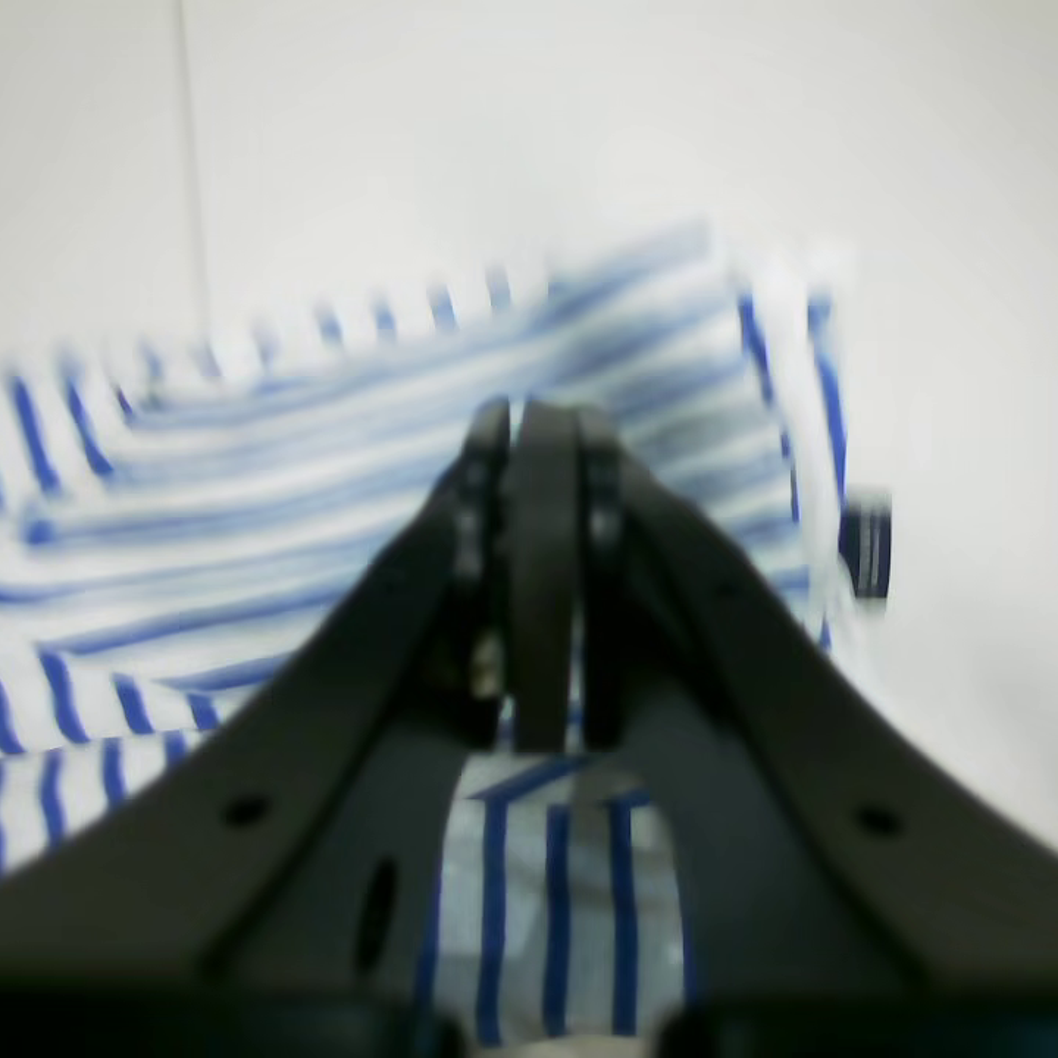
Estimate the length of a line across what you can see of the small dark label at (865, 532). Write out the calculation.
Actual size: about 3.1 cm
Opposite edges: (865, 491), (865, 600)
Size in the image = 600 - 491 = 109 px
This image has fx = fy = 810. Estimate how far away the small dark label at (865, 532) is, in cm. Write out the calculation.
Depth = focal length * actual size / size in the image = 810 * 3.1 / 109 = 23.0 cm
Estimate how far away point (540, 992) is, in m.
0.218
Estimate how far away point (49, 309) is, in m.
0.249
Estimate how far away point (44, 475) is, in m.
0.243
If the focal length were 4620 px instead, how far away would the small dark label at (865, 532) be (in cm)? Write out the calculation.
Depth = focal length * actual size / size in the image = 4620 * 3.1 / 109 = 131.4 cm
